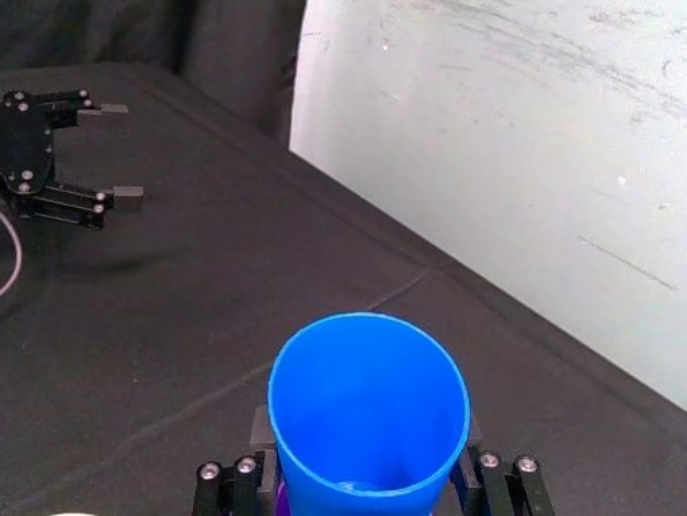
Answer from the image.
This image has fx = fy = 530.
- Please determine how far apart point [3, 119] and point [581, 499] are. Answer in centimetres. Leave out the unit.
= 42.4
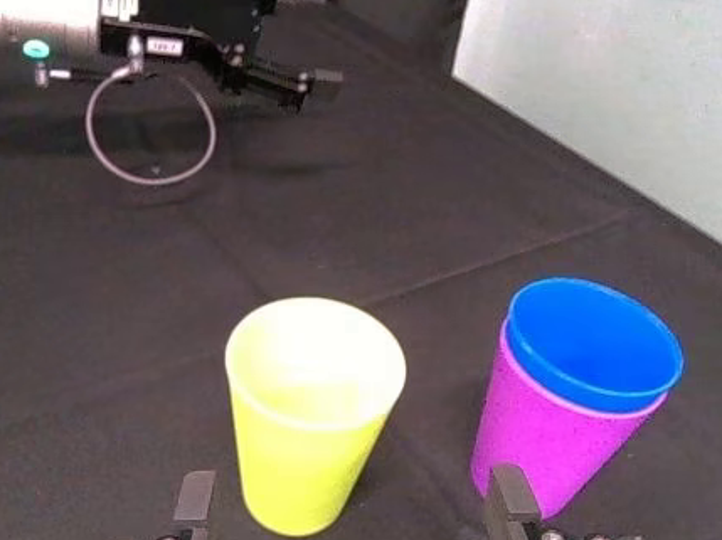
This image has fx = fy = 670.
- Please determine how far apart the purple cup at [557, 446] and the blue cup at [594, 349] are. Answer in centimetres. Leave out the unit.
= 5.7
